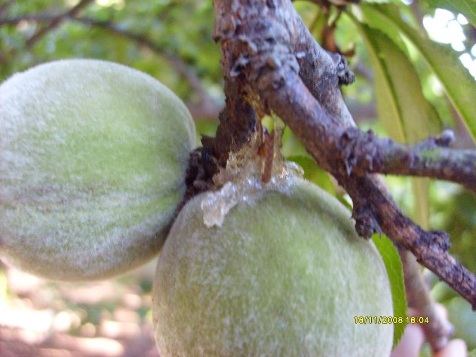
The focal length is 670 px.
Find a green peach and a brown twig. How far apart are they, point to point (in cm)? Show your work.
Green peach: at (271, 280), depth ≈ 10.9 cm
Brown twig: at (423, 303), depth ≈ 16.0 cm
Gap in the image plane ≈ 4.2 cm
Depth gap = 16.0 − 10.9 = 5.1 cm
Straight-line distance = √(gap in the image plane² + depth gap²) = √(4.2² + 5.1²) = 6.6 cm
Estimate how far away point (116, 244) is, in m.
0.121
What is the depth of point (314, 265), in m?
0.110
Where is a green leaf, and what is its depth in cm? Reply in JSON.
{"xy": [401, 104], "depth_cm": 15.9}
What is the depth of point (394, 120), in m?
0.162
